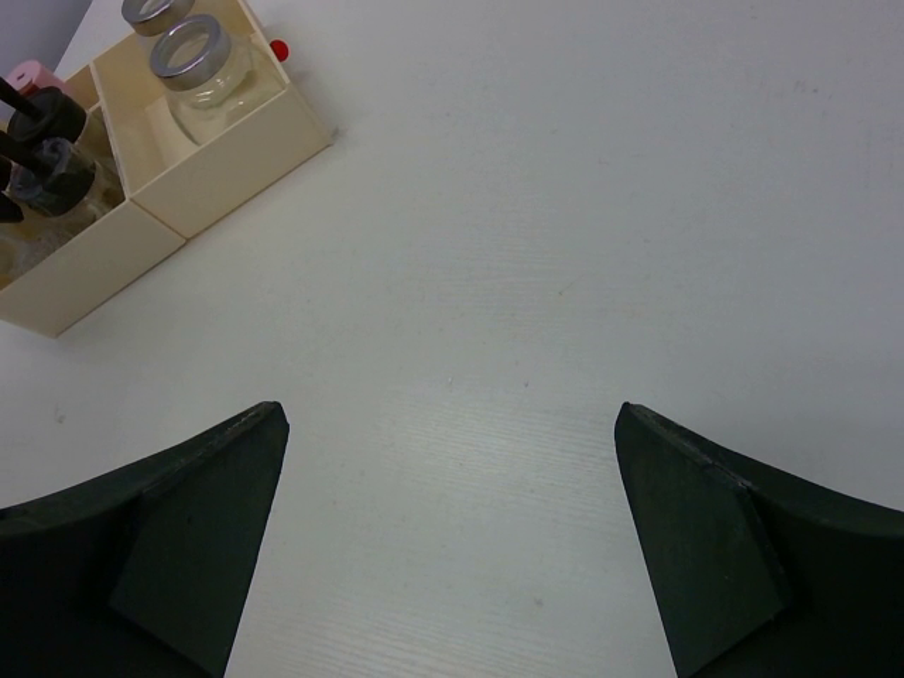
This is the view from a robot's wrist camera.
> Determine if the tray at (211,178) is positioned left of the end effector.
Yes
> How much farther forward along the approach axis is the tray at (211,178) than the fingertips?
That'd be 33 cm.
